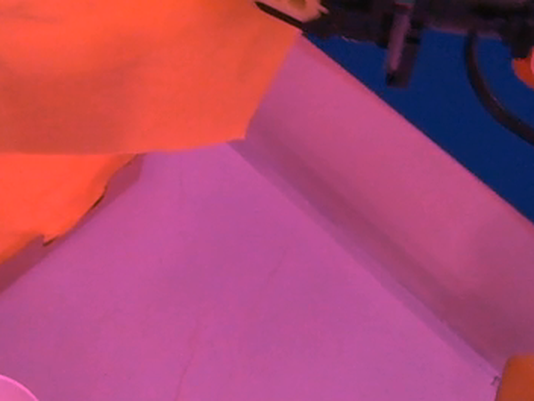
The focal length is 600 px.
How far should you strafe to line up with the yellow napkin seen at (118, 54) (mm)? left: 39 millimetres
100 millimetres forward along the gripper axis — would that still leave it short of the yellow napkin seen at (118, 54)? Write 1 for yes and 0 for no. 1
